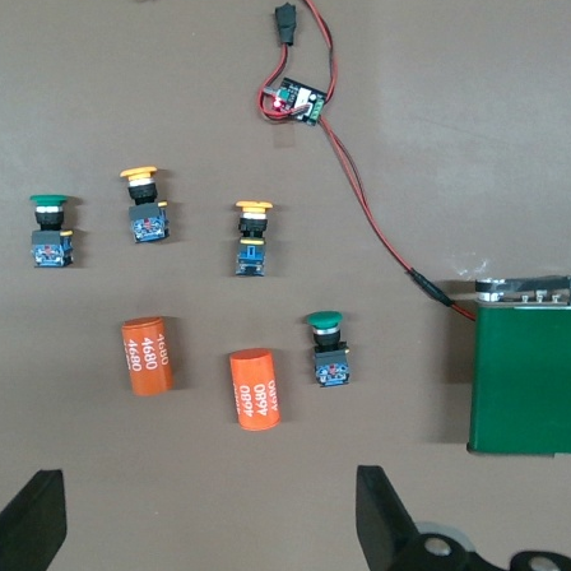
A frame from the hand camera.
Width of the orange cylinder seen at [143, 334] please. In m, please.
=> 0.045 meters
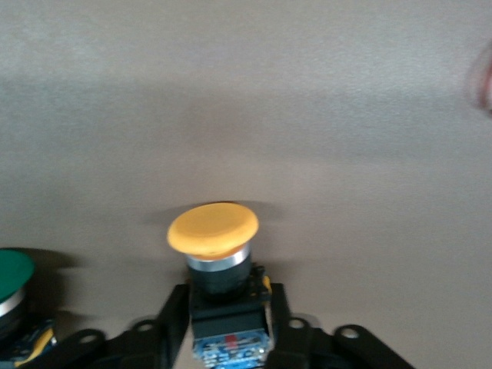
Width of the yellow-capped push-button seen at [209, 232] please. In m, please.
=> 0.038 meters
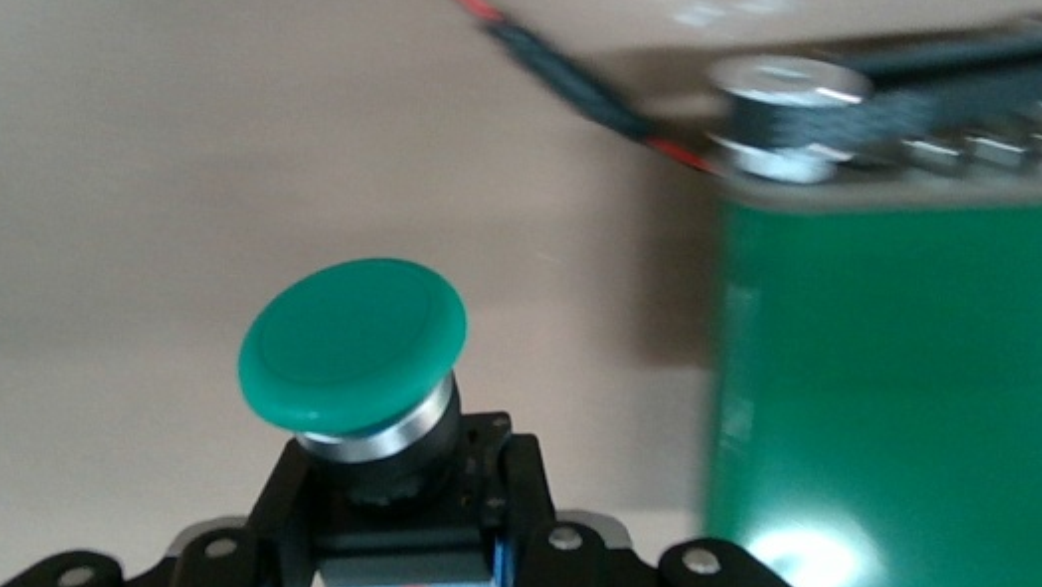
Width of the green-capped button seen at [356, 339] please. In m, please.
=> 0.037 meters
